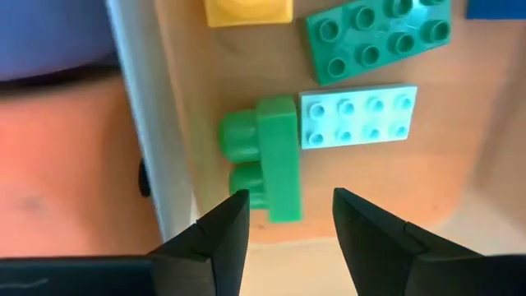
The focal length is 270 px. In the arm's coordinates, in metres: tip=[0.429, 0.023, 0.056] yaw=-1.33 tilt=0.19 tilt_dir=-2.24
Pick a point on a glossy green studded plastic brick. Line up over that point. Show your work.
Glossy green studded plastic brick: at (267, 156)
Going straight down, the gripper lands at: (278, 162)
Offset right in the picture: about -0.005 m
Offset up in the picture: about 0.003 m
Picture right, in the arm's axes = (cos(yaw), sin(yaw)) = (cos(-1.33), sin(-1.33)) = (0.238, -0.971)
Picture up, in the arm's axes = (-sin(yaw), cos(yaw)) = (0.971, 0.238)
Move = offset right * picture right + offset up * picture up = -0.005 * (0.238, -0.971) + 0.003 * (0.971, 0.238) = (0.002, 0.006) m
Goal = tip + move = (0.429, 0.023) + (0.002, 0.006) = (0.431, 0.029) m
Length of the move = sqrt(0.002^2 + 0.006^2) = 0.006 m
Lined up already (within 0.02 m)? 0.006 < 0.02, so yes
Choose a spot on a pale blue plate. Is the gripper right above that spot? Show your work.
Pale blue plate: at (358, 117)
Going straight down, the gripper lands at: (278, 162)
Offset right in the picture: about 0.046 m
Offset up in the picture: about 0.015 m
Picture right, in the arm's axes = (cos(yaw), sin(yaw)) = (cos(-1.33), sin(-1.33)) = (0.238, -0.971)
Picture up, in the arm's axes = (-sin(yaw), cos(yaw)) = (0.971, 0.238)
Move = offset right * picture right + offset up * picture up = 0.046 * (0.238, -0.971) + 0.015 * (0.971, 0.238) = (0.026, -0.041) m
Goal = tip + move = (0.429, 0.023) + (0.026, -0.041) = (0.455, -0.018) m
Length of the move = sqrt(0.026^2 + (-0.041)^2) = 0.049 m
Lined up (within 0.02 m)? 0.049 >= 0.02, so no
